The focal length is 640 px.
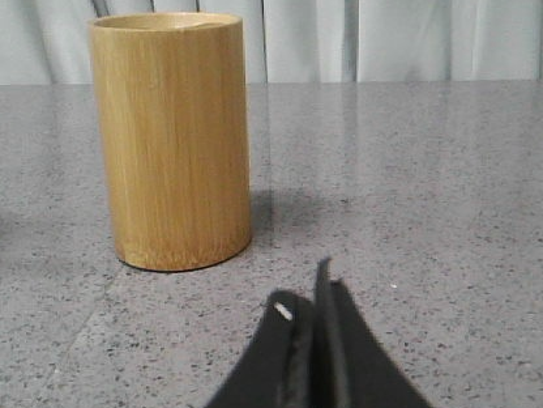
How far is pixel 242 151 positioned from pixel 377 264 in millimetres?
97

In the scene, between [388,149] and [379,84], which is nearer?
[388,149]

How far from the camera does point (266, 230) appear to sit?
1.307ft

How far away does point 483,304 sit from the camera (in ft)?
1.028

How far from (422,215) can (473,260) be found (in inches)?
2.55

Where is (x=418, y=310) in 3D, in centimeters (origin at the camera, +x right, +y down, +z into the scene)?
(7.1, 5.1, 31.1)

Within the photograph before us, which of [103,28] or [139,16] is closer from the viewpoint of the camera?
[103,28]

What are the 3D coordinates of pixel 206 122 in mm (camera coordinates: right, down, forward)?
(-33, -42, 329)

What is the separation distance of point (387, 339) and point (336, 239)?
0.101 m

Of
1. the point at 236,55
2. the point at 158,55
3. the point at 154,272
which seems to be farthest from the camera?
the point at 154,272

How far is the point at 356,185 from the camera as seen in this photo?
0.463 metres

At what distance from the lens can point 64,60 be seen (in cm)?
78.9

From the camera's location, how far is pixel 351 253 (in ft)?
1.203

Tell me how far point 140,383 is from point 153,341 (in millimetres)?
28

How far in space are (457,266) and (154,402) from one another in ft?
0.576

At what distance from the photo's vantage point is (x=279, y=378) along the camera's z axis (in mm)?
84

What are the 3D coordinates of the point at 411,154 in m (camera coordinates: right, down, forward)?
(0.114, -0.040, 0.517)

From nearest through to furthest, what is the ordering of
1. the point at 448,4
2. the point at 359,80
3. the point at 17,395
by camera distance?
the point at 17,395, the point at 448,4, the point at 359,80

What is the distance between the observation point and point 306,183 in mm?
470

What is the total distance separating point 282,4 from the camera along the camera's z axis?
2.414 feet

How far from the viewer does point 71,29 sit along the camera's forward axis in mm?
766

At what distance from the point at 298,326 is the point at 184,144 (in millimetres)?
241

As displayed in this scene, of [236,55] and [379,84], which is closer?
[236,55]
